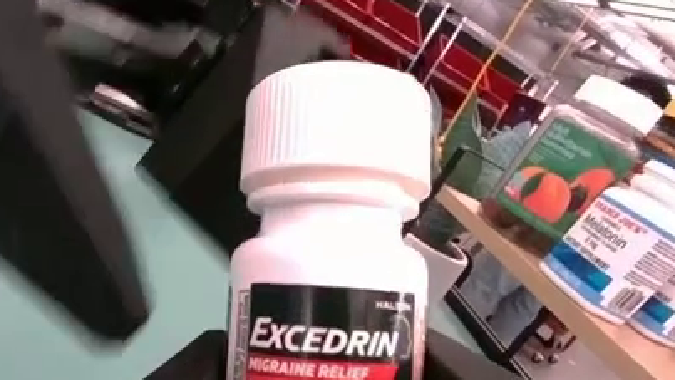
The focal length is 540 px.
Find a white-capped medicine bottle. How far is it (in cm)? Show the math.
Pixel: (329, 277)
Endpoints: (232, 276), (426, 285)
Apparent size = sqrt((426 - 232)^2 + (285 - 276)^2) = 194 px
True size ≈ 3.2 cm
Depth = focal length * true size / apparent size = 540 * 3.2 / 194 = 8.9 cm
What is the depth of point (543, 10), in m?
4.353
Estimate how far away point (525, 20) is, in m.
4.390
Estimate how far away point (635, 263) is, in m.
0.282
